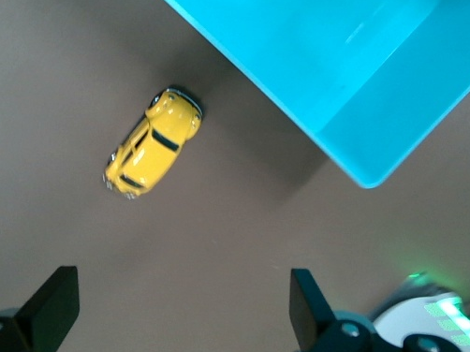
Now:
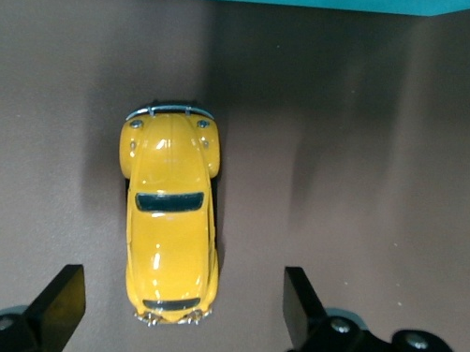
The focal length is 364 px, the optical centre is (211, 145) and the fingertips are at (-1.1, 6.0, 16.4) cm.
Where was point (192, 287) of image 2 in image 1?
[148, 181]
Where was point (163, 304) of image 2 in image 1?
[125, 178]
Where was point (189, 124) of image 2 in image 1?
[192, 112]
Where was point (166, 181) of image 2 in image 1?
[170, 131]
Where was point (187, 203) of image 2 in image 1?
[171, 146]
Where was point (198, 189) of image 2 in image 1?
[178, 142]
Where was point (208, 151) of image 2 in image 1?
[192, 129]
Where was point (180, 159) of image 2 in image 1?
[179, 125]
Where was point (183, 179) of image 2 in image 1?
[176, 134]
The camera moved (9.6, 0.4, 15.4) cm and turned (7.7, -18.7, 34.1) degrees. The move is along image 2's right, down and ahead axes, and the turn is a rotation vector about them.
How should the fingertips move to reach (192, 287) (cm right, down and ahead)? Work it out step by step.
Match in image 1: (148, 181)
Lens distortion: small
With the camera's turn undone = (148, 181) rotated by (-7.7, 18.7, -34.1) degrees = (308, 224)
Shift in x = 308 − 192 = 116 px
Pixels from centre = 308 − 211 = 97 px
Depth = (focal length × move right − pixels from centre × move ahead) / shift = (364 × 9.6 − 97 × 15.4) / 116 = (3494.4 − 1493.8) / 116 = 2000.6 / 116 = 17.2 cm
Right of the camera = (x − centre x) × depth / focal length = (192 − 211) × 17.2 / 364 = -0.9 cm
Down from the camera = (y − centre y) × depth / focal length = (287 − 145) × 17.2 / 364 = 6.7 cm
From the fingertips = (right, down, depth) − fingertips = (-0.9, 6.7, 17.2) − (-1.1, 6.0, 16.4) = (0.2, 0.7, 0.8) cm
Between the fingers? maybe
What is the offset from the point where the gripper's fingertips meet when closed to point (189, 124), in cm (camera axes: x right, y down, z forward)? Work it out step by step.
Match in image 1: (192, 112)
Lens distortion: small
With the camera's turn undone = (192, 112) rotated by (-7.7, 18.7, -34.1) degrees = (305, 140)
Shift in x = 305 − 189 = 116 px
Pixels from centre = 305 − 211 = 94 px
Depth = (focal length × move right − pixels from centre × move ahead) / shift = (364 × 9.6 − 94 × 15.4) / 116 = (3494.4 − 1447.6) / 116 = 2046.8 / 116 = 17.6 cm
Right of the camera = (x − centre x) × depth / focal length = (189 − 211) × 17.6 / 364 = -1.1 cm
Down from the camera = (y − centre y) × depth / focal length = (124 − 145) × 17.6 / 364 = -1.0 cm
From the fingertips = (right, down, depth) − fingertips = (-1.1, -1.0, 17.6) − (-1.1, 6.0, 16.4) = (0.0, -7.0, 1.2) cm
Between the fingers? no
